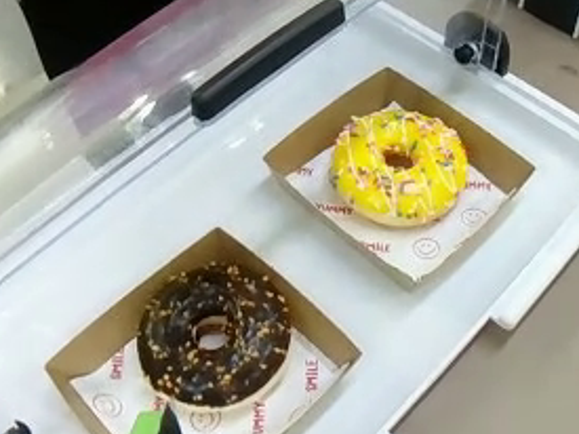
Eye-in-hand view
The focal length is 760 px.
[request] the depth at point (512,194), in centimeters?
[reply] about 51.7 cm
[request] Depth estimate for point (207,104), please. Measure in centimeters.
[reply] about 32.9 cm
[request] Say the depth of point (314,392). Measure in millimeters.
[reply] about 454 mm
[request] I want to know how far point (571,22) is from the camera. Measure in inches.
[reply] about 24.2 in
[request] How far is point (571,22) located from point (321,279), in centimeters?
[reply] about 32.8 cm
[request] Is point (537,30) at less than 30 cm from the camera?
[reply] no
